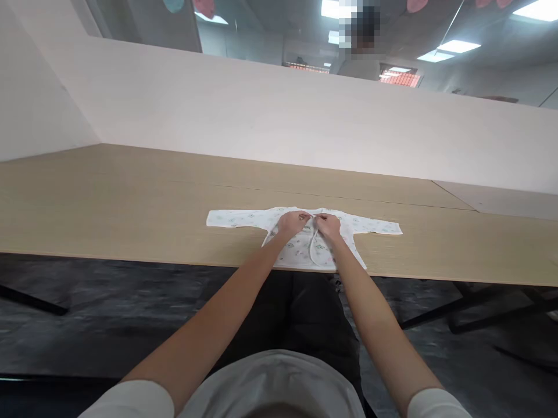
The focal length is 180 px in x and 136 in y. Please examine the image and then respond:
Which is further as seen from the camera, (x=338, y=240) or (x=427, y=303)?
(x=427, y=303)

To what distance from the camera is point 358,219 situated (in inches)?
22.03

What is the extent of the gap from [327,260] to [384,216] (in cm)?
34.0

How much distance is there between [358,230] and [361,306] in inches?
10.76

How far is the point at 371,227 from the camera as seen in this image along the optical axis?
52.4cm

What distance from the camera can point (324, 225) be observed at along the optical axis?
45.1 centimetres

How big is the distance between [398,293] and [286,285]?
1.002 m

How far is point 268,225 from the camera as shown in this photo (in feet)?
1.693

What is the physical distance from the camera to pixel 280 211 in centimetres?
57.1

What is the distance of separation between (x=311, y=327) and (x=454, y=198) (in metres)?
1.021

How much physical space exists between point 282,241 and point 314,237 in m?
0.104

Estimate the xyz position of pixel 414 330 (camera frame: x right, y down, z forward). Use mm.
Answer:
(759, 908, 898)

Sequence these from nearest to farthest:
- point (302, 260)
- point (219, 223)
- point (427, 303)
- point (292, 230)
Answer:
point (302, 260) < point (292, 230) < point (219, 223) < point (427, 303)

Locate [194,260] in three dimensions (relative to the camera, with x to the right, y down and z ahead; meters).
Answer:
(-0.177, 0.146, 0.427)

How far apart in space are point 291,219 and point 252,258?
0.570 feet

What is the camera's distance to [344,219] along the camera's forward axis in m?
0.549

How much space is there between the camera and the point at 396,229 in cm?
51.8

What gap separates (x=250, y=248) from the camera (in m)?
0.443

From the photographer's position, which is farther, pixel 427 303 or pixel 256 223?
pixel 427 303

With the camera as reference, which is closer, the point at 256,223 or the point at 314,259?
the point at 314,259

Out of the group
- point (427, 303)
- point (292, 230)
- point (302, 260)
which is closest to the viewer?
point (302, 260)

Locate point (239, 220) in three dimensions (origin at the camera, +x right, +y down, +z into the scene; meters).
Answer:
(-0.107, 0.043, 0.533)

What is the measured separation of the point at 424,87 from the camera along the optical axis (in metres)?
2.958
